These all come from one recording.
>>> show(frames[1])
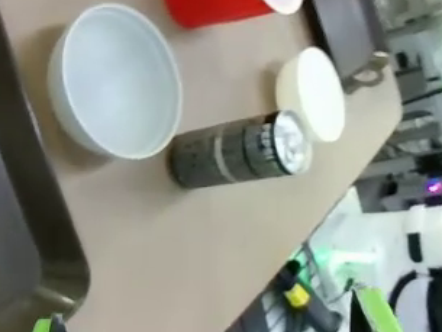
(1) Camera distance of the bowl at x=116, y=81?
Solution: Around 408 mm
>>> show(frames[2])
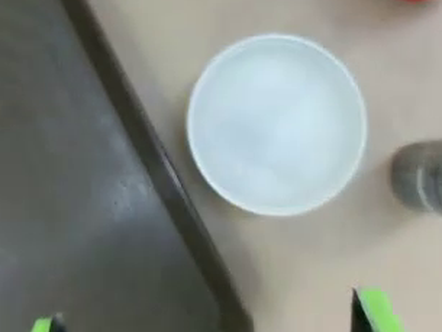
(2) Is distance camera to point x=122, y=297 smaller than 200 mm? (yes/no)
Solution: No
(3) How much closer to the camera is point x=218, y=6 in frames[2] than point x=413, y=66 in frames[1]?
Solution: 2208 mm
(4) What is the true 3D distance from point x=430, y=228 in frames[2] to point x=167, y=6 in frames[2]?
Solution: Around 261 mm
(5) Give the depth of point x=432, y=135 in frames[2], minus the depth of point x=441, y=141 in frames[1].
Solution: -2290 mm
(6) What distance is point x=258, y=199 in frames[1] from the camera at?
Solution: Around 595 mm
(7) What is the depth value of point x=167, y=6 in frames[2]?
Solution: Around 364 mm
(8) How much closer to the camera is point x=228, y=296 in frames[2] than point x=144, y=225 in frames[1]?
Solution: 83 mm
